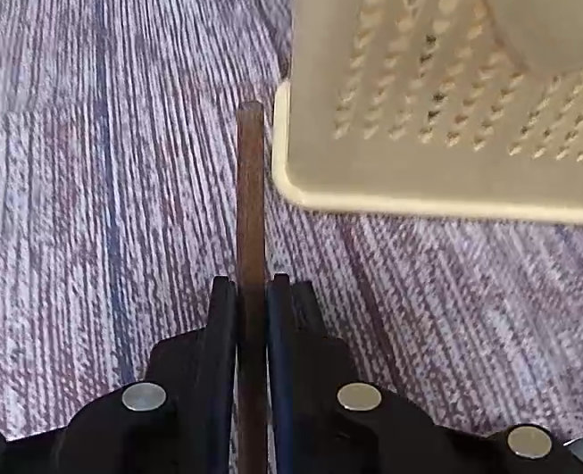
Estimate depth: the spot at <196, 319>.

About 16.2 cm.

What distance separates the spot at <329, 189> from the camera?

About 18.1 cm from the camera.

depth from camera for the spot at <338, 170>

It's about 17.2 cm away.

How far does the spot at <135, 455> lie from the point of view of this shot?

I'd estimate 7.3 cm.

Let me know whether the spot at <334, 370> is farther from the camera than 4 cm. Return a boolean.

true

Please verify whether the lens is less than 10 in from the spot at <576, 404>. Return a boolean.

true

